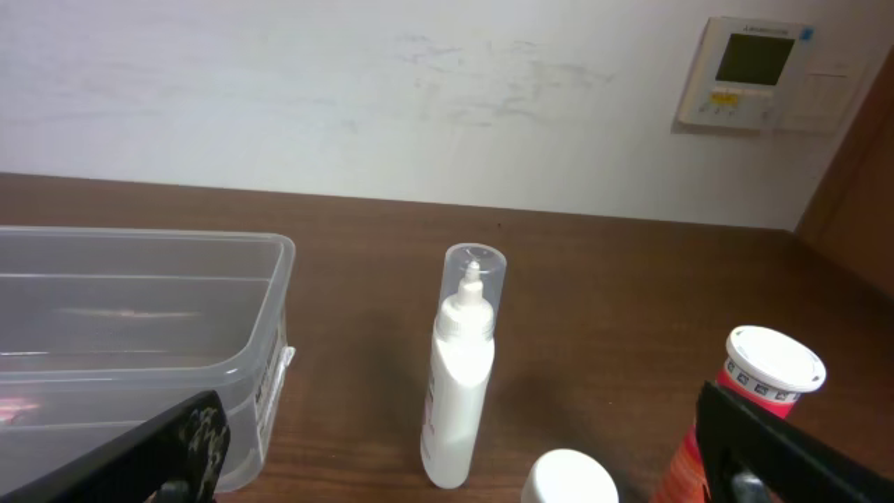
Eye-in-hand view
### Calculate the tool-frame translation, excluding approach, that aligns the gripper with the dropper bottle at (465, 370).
right: 0.010 m, then down: 0.071 m

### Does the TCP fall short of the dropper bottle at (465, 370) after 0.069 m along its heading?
yes

